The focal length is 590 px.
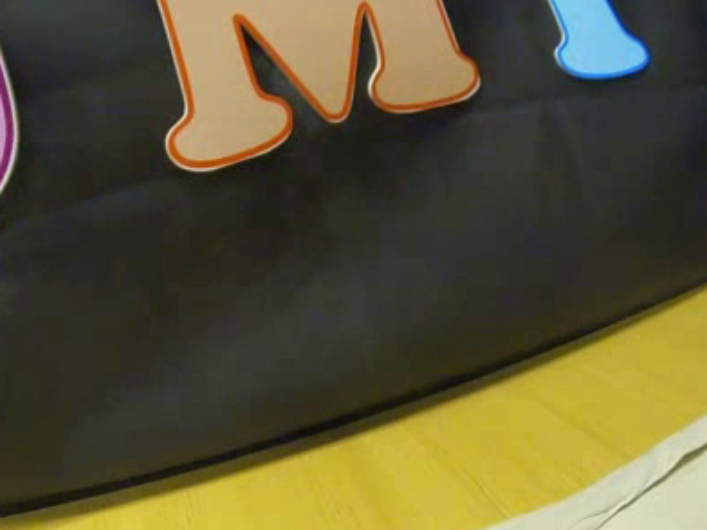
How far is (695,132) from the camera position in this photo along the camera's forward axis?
0.658 meters

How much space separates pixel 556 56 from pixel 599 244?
243 mm

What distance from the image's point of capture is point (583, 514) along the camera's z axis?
0.352m

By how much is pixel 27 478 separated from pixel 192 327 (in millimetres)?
237

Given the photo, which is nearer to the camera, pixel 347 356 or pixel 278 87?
pixel 278 87

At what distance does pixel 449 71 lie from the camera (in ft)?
1.755

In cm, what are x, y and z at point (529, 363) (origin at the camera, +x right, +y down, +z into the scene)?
(20.8, 12.2, 64.3)

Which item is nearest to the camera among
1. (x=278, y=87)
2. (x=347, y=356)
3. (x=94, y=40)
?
(x=94, y=40)

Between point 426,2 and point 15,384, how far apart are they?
1.824 ft

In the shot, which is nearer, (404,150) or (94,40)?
(94,40)

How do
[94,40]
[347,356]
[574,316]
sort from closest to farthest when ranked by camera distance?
[94,40] → [347,356] → [574,316]

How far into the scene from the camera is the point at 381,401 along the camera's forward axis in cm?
58.6

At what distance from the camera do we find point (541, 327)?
63.6 centimetres

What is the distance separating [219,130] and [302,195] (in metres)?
0.097

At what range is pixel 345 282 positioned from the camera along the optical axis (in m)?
0.536

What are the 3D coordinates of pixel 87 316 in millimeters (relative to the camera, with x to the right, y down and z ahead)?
(-219, 45, 439)

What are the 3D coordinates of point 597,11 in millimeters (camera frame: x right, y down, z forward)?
(303, -345, 583)

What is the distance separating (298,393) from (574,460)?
10.69 inches

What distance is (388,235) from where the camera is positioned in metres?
0.540

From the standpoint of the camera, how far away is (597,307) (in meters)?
0.665

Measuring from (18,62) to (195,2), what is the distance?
5.94 inches

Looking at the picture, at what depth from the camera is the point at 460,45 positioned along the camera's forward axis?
1.759ft

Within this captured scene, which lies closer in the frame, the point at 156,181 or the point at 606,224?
the point at 156,181
